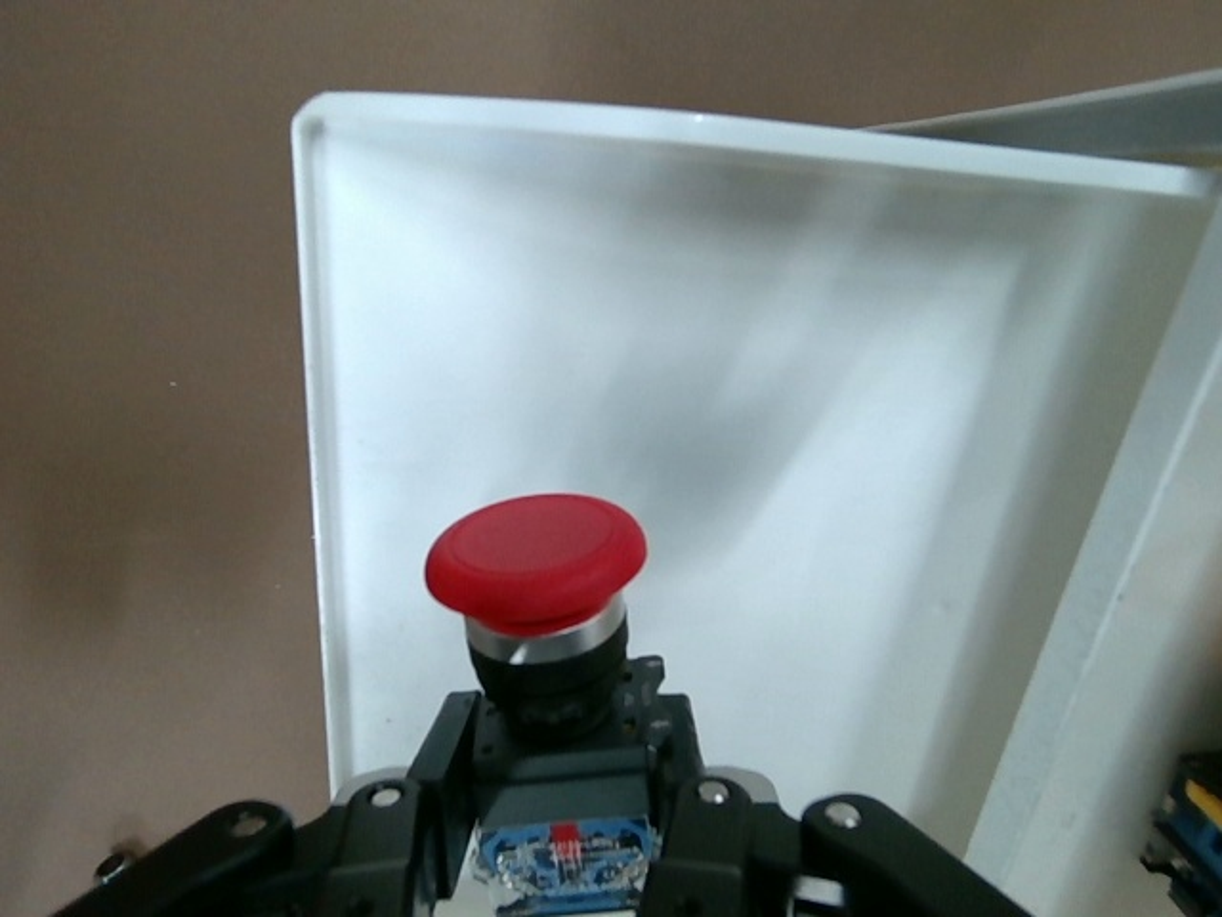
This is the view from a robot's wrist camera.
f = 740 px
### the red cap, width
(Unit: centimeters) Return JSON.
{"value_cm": 3.8}

